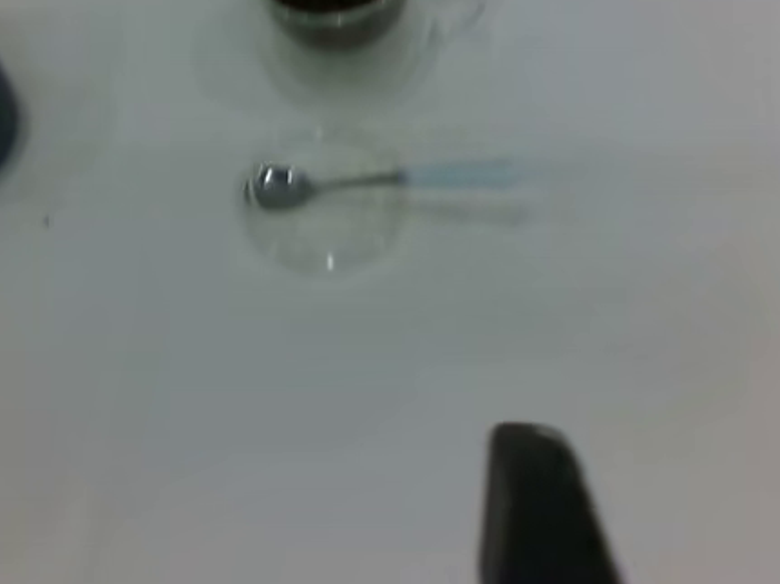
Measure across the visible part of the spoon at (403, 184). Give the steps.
Actual size ≈ 13.7 cm
Edges: (245, 187), (514, 183)
Size in pixels = √((514 − 245)² + (187 − 183)²) = 269 px
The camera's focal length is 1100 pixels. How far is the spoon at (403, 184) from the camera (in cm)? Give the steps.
Depth = focal length × actual size ÷ size in pixels = 1100 × 13.7 ÷ 269 = 56.0 cm
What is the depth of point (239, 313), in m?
0.538
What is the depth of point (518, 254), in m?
0.533
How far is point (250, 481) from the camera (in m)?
0.496
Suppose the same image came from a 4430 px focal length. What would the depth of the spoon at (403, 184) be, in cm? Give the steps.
Depth = focal length × actual size ÷ size in pixels = 4430 × 13.7 ÷ 269 = 225.6 cm
